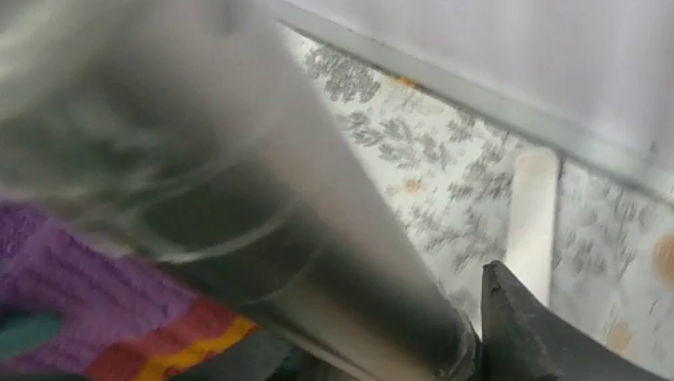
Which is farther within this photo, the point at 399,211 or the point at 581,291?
the point at 399,211

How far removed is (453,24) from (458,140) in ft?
0.280

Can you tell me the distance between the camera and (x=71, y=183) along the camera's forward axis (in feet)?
0.162

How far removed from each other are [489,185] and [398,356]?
333 mm

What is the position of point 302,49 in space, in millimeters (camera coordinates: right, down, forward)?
(-28, -124, 519)

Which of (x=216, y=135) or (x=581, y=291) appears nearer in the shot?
(x=216, y=135)

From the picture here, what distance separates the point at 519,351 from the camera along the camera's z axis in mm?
84

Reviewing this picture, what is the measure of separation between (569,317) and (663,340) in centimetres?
5.8

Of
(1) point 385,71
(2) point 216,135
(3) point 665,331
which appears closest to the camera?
(2) point 216,135

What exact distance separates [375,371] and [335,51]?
1.448 feet

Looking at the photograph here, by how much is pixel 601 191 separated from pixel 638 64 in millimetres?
93

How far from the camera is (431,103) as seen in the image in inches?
17.88

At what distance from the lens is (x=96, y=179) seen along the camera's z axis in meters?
0.049

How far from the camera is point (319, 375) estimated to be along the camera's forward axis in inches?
3.57

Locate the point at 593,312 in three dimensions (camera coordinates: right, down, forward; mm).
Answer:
(162, 78, 346)

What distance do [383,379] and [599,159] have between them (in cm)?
34.9

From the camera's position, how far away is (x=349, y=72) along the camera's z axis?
1.615 feet

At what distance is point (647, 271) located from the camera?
0.346 metres

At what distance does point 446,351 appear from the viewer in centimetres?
10.4

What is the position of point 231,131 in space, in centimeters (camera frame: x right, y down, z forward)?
(-0.9, -0.5, 5.2)

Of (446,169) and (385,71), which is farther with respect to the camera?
(385,71)

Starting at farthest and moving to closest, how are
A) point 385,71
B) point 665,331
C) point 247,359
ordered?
point 385,71 → point 665,331 → point 247,359

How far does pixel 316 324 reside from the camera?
0.074 meters
